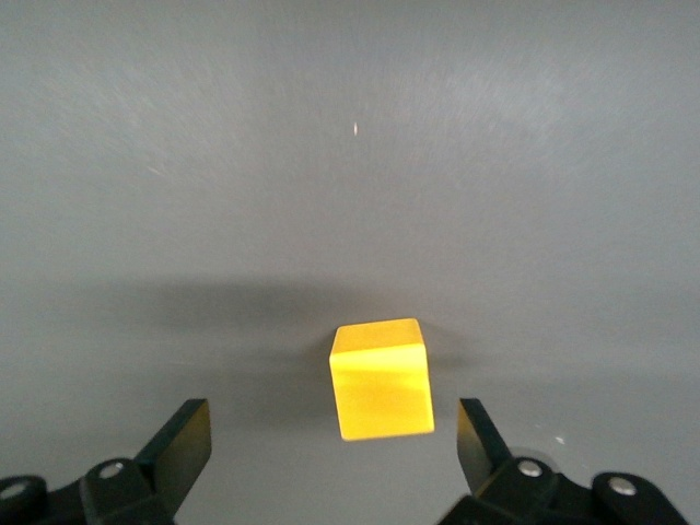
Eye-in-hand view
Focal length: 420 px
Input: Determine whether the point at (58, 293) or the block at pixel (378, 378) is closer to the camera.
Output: The block at pixel (378, 378)
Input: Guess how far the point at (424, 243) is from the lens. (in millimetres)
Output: 260 mm
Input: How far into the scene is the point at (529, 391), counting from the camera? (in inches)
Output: 10.7 in
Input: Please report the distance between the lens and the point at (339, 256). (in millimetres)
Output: 263 mm
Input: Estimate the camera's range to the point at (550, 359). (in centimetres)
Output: 26.8 cm
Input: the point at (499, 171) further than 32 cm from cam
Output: No
